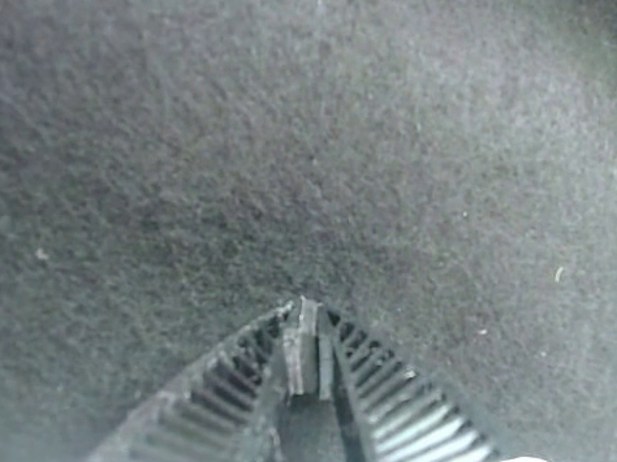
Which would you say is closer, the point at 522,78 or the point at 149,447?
the point at 149,447

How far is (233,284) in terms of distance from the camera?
0.372 feet

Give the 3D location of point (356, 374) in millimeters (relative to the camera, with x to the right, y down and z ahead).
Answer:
(8, 23, 95)

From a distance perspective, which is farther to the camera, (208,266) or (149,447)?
(208,266)

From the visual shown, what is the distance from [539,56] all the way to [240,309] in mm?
77

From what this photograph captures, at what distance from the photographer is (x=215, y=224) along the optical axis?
0.11 meters

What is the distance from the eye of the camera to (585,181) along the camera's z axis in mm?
118

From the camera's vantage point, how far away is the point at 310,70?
0.362 ft

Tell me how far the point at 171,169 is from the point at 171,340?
0.03m

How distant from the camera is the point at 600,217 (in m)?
0.12

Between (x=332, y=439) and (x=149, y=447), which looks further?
(x=332, y=439)

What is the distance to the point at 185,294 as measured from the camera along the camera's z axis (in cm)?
11.3

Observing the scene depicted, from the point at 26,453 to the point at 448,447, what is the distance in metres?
0.08

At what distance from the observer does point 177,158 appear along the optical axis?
110 mm

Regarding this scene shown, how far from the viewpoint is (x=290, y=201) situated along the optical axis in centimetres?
11.2

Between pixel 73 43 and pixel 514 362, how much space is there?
0.10 metres

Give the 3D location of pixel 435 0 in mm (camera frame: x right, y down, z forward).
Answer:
(25, -45, 113)

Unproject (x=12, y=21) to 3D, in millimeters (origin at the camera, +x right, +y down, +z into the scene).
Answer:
(-52, -37, 106)

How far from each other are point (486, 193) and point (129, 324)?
0.239 feet

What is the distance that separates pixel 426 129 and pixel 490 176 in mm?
16

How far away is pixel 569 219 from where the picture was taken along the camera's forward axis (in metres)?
0.12
